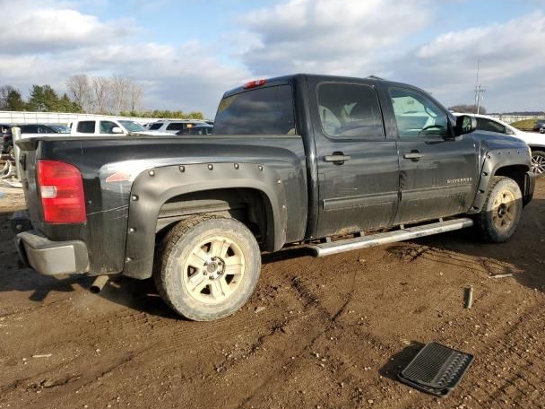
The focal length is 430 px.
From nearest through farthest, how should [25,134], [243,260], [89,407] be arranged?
[89,407], [243,260], [25,134]

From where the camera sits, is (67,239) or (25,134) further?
(25,134)

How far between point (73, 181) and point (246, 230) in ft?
4.31

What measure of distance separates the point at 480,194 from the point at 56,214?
14.4 ft

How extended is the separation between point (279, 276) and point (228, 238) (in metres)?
1.21

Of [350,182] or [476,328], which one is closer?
[476,328]

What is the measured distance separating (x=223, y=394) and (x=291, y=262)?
2.41m

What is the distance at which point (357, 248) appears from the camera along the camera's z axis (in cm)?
402

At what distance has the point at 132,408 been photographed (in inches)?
93.8

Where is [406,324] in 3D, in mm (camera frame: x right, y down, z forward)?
(1032, 921, 3322)

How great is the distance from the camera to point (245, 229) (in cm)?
343

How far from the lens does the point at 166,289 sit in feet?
10.3

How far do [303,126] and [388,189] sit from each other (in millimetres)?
1080

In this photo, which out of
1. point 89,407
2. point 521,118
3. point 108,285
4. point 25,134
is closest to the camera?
point 89,407

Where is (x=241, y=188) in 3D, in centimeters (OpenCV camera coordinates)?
(-25, -13, 351)

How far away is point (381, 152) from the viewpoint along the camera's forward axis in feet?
13.4

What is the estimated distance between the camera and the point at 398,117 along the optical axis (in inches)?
171

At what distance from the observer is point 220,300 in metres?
3.37

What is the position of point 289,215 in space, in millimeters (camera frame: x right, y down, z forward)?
(147, 94, 3628)

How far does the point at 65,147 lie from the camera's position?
2754 mm

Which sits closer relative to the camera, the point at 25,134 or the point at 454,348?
the point at 454,348

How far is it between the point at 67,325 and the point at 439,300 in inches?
122

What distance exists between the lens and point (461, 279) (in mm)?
4251
